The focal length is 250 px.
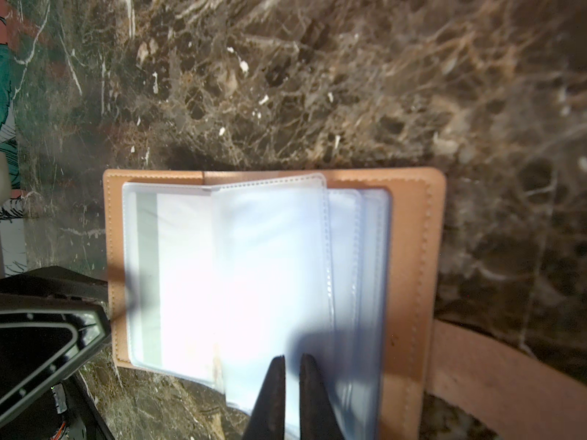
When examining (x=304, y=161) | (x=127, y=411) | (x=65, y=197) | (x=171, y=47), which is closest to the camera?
(x=304, y=161)

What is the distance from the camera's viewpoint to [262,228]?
96mm

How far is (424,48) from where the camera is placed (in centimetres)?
7.3

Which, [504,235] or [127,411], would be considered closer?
[504,235]

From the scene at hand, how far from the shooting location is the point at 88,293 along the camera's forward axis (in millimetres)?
139

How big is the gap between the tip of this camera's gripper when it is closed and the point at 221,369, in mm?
42

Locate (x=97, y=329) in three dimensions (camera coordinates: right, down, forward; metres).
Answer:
(-0.092, 0.048, 0.113)

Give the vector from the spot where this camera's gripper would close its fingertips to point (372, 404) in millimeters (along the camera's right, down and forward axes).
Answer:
(27, 1, -15)

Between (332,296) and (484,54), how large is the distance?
75 millimetres

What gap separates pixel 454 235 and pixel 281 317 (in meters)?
0.06

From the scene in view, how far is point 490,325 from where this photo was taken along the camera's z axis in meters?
0.07

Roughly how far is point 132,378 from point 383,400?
229mm

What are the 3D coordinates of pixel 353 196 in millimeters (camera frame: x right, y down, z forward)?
(19, -6, 77)

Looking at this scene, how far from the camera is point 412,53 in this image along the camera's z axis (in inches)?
2.93

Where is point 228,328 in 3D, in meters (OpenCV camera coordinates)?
(-0.030, 0.046, 0.110)

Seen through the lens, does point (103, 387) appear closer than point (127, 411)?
No

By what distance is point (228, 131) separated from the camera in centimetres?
12.2

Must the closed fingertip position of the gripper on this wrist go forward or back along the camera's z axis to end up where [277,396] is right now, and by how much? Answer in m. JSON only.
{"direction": "back", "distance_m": 0.024}

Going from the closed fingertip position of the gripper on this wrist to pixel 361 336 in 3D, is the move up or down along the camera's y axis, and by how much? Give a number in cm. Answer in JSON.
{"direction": "up", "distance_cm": 1.9}

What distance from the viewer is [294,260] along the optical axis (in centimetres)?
8.9

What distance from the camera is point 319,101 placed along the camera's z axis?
0.09m

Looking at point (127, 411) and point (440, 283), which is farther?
point (127, 411)

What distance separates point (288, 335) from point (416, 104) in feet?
0.27

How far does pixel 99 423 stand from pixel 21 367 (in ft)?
0.81

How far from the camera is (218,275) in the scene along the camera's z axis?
0.11m

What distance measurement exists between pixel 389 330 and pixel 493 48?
75mm

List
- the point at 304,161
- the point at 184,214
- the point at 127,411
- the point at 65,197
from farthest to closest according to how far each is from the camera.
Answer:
the point at 65,197 → the point at 127,411 → the point at 184,214 → the point at 304,161
